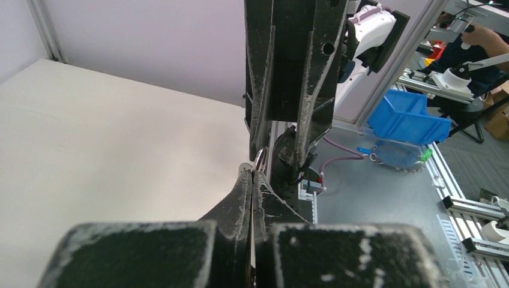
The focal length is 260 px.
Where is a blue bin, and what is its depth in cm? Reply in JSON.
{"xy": [400, 121], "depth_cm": 79.9}
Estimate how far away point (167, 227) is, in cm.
3.4
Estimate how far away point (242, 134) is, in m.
0.741
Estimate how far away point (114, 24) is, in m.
0.750
